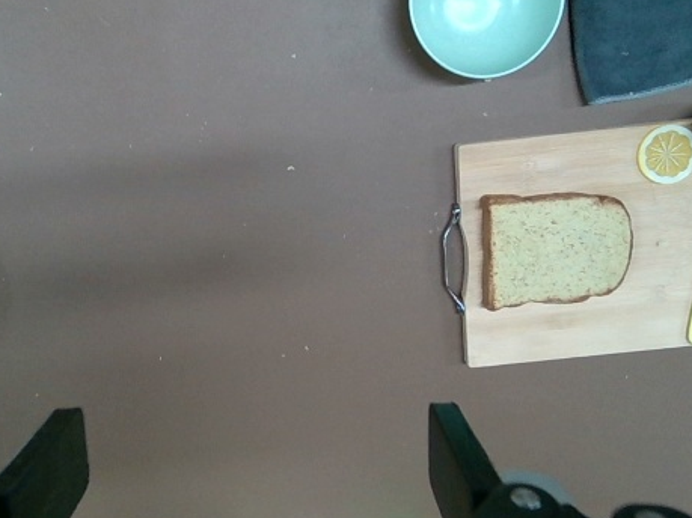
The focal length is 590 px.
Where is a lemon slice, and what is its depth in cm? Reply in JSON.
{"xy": [667, 155], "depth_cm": 56.3}
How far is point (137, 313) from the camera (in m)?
0.611
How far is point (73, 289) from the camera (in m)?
0.607
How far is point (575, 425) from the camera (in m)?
0.637
